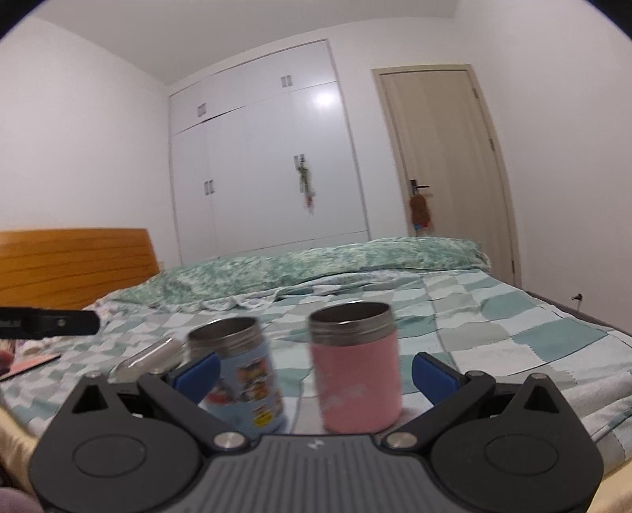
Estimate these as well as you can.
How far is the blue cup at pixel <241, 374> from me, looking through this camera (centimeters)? 23.9cm.
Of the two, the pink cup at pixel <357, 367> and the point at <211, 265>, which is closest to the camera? The pink cup at pixel <357, 367>.
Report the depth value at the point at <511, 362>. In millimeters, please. 273mm.
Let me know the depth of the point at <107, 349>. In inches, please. 26.7in.
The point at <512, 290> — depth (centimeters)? 52.8cm.
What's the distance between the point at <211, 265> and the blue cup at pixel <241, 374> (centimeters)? 125.0cm.
